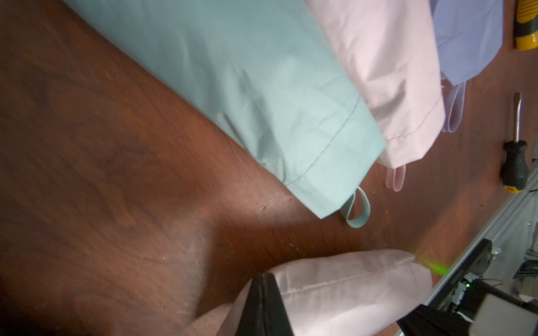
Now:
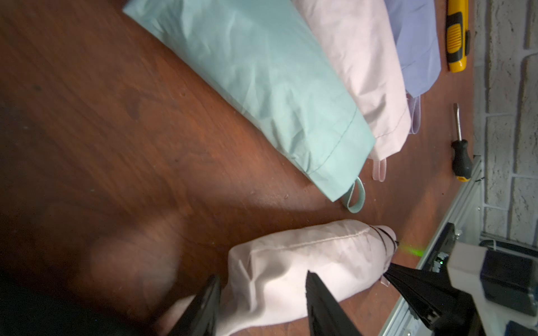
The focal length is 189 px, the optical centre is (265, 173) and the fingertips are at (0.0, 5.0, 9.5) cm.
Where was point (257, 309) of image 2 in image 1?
out of view
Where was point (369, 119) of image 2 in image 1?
[380, 115]
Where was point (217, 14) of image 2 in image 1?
out of view
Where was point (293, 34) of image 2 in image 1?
out of view
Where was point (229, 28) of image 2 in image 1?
out of view
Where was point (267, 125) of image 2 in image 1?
[222, 121]
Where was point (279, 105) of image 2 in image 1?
[231, 95]
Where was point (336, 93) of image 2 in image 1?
[325, 78]
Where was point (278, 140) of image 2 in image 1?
[241, 140]
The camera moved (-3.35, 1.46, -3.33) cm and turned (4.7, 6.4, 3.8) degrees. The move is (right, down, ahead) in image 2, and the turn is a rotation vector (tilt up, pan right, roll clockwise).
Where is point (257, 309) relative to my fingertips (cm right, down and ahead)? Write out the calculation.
Same point in image 1: out of view, so can't triangulate
Depth ≈ 10.7 cm
Right of the camera ≈ -0.4 cm
Down from the camera ≈ 7.2 cm
From the fingertips = (right, down, depth) - fingertips = (-0.4, 7.2, 10.7) - (0.0, 5.0, 9.5) = (-0.4, 2.2, 1.2) cm
Would closing now pinch that exact spot? no
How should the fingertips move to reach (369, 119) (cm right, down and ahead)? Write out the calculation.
Same point in image 1: (380, 115)
Lens distortion: small
With the camera's turn undone = (380, 115) rotated by (-4.7, -6.4, -3.8) degrees = (348, 128)
Parallax in x = 348 - 369 = -21 px
Pixels from centre = 348 - 265 = 83 px
Depth = (focal length · move right - pixels from centre · move ahead) / parallax = (189 · (-3.35) - 83 · (-3.33)) / (-21) = (-633.15 - (-276.39)) / (-21) = -356.76 / (-21) = 17.0 cm
Right of the camera ≈ 9.4 cm
Down from the camera ≈ -4.5 cm
From the fingertips = (right, down, depth) - fingertips = (9.4, -4.5, 17.0) - (0.0, 5.0, 9.5) = (9.4, -9.5, 7.5) cm
Would closing now pinch that exact spot? no
